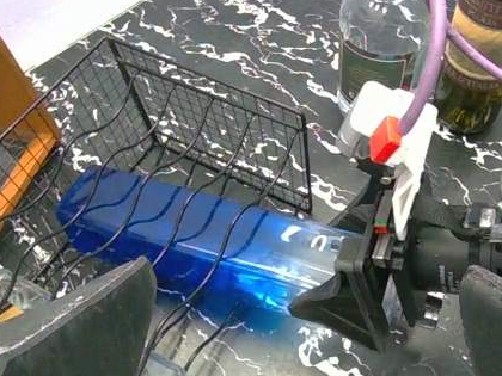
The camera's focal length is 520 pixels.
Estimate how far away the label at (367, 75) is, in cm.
52.0
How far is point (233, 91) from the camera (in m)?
0.612
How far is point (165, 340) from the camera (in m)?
0.452
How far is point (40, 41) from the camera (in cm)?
64.9
